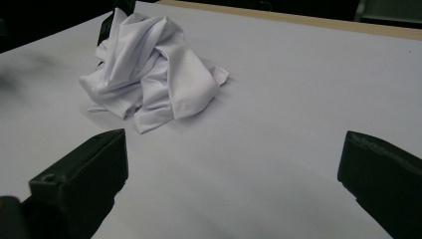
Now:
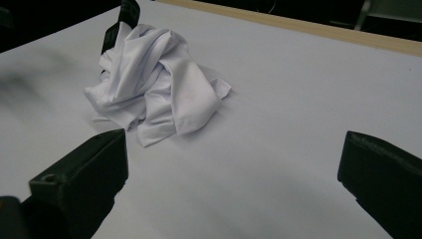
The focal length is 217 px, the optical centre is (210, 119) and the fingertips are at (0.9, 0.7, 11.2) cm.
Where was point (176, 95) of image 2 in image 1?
[172, 79]
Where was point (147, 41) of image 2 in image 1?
[143, 26]
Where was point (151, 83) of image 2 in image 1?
[148, 69]
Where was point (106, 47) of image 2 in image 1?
[102, 38]
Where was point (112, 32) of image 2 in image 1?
[108, 23]
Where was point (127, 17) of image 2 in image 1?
[123, 4]
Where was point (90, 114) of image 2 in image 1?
[86, 105]
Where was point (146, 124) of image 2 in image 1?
[143, 110]
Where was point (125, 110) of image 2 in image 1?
[122, 97]
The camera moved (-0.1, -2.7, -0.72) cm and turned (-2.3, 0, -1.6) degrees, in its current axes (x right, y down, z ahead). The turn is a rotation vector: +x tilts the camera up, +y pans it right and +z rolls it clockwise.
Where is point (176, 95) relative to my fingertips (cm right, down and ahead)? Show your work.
In image 1: (172, 79)
Lens distortion: small
With the camera's turn undone = (172, 79) rotated by (2.3, 0, 1.6) degrees = (173, 69)
Disparity in y = 69 - 95 = -26 px
Pixels from centre = 69 - 119 = -50 px
Depth = (focal length * move down - pixels from centre * move ahead) / disparity = (217 * (-2.7) - (-50) * (-0.72)) / (-26) = (-585.9 - 36) / (-26) = -621.9 / (-26) = 23.9 cm
Right of the camera = (x - centre x) * depth / focal length = (176 - 210) * 23.9 / 217 = -3.7 cm
Down from the camera = (y - centre y) * depth / focal length = (95 - 119) * 23.9 / 217 = -2.6 cm
From the fingertips = (right, down, depth) - fingertips = (-3.7, -2.6, 23.9) - (0.9, 0.7, 11.2) = (-4.6, -3.3, 12.7) cm
Between the fingers? no
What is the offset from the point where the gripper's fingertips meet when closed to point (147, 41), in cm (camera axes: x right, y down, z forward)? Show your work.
In image 1: (143, 26)
Lens distortion: small
With the camera's turn undone = (143, 26) rotated by (2.3, 0, 1.6) degrees = (145, 14)
Disparity in y = 14 - 41 = -27 px
Pixels from centre = 14 - 119 = -105 px
Depth = (focal length * move down - pixels from centre * move ahead) / disparity = (217 * (-2.7) - (-105) * (-0.72)) / (-27) = (-585.9 - 75.6) / (-27) = -661.5 / (-27) = 24.5 cm
Right of the camera = (x - centre x) * depth / focal length = (147 - 210) * 24.5 / 217 = -7.1 cm
Down from the camera = (y - centre y) * depth / focal length = (41 - 119) * 24.5 / 217 = -8.8 cm
From the fingertips = (right, down, depth) - fingertips = (-7.1, -8.8, 24.5) - (0.9, 0.7, 11.2) = (-8.0, -9.5, 13.3) cm
Between the fingers? no
